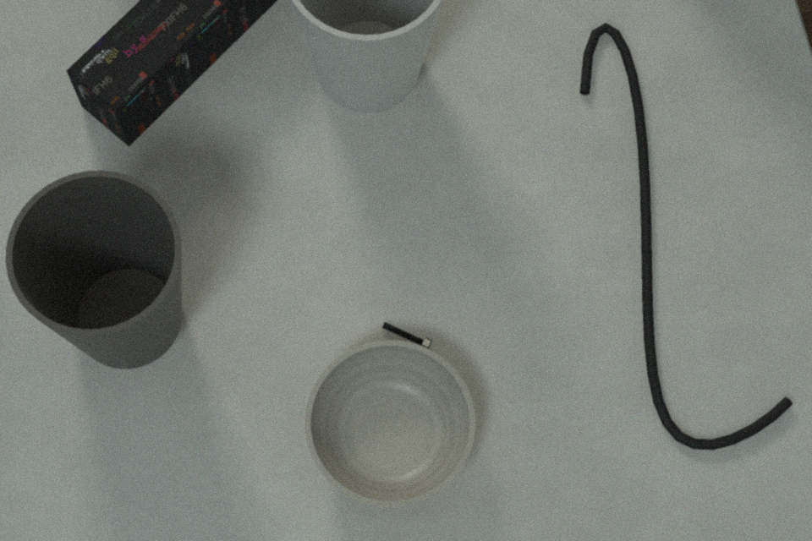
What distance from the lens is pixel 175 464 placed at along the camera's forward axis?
79.3cm

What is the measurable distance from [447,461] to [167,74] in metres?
0.252

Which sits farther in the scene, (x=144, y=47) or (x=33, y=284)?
(x=144, y=47)

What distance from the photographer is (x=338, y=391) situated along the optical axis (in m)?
0.794

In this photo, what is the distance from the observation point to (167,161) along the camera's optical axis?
84.5cm

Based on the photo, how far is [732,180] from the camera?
84.8cm

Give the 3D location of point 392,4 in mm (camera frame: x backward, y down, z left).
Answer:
(-850, -145, 8)

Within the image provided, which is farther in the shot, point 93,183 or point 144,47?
point 144,47

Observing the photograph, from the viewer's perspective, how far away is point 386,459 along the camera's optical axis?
0.791 m

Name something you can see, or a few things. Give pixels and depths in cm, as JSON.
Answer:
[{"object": "bolt", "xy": [408, 336], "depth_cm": 81.2}, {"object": "bowl", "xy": [390, 423], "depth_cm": 79.7}]

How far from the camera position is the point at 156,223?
2.464ft

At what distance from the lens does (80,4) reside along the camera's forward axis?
874 millimetres

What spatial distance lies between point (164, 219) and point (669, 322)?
0.273 meters

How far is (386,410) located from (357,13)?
224mm

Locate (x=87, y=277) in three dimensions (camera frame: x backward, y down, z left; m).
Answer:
(-0.809, 0.004, 0.166)

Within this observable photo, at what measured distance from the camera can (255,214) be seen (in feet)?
2.744

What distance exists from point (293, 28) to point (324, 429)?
234 mm

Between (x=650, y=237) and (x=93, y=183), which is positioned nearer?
(x=93, y=183)
